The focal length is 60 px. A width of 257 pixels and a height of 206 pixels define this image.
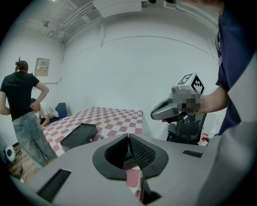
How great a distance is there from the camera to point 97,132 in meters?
0.449

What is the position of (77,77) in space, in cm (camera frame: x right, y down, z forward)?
(-130.0, -67.0, 120.1)

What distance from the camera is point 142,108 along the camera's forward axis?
1.039m

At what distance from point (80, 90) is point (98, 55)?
914 millimetres

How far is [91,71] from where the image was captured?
1086 millimetres

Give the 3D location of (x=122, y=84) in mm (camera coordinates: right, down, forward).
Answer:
(-105, -329, 1016)

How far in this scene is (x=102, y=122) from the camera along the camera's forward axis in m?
0.622

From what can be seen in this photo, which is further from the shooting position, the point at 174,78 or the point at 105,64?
the point at 105,64

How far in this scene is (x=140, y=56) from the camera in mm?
863

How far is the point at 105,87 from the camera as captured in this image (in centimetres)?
109.3

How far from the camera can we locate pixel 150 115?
1040mm

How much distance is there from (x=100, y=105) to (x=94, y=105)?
0.572ft

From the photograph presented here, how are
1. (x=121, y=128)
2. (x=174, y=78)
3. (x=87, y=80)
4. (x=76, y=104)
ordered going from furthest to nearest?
(x=76, y=104)
(x=87, y=80)
(x=174, y=78)
(x=121, y=128)

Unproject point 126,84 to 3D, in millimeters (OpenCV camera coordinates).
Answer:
(-35, -325, 1003)

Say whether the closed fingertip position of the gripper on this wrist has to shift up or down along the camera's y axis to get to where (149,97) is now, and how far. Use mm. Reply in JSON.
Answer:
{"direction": "up", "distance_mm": 143}

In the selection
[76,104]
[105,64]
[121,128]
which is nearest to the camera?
[121,128]

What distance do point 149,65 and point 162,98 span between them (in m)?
0.599

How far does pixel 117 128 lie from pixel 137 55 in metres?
1.129

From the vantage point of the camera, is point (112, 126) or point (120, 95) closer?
point (112, 126)

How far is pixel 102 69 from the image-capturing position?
1036 millimetres

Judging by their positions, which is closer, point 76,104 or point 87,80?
point 87,80

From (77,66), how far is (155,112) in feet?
6.453

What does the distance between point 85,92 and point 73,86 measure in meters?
0.533

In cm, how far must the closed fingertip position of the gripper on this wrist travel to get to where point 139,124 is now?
53.6

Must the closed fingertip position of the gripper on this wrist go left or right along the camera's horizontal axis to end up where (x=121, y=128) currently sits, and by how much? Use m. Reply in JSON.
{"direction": "left", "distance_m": 0.072}

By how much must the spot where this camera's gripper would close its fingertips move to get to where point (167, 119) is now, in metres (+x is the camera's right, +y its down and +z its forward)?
(0.134, 0.006, 0.085)

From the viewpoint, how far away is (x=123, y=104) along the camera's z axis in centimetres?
108.7
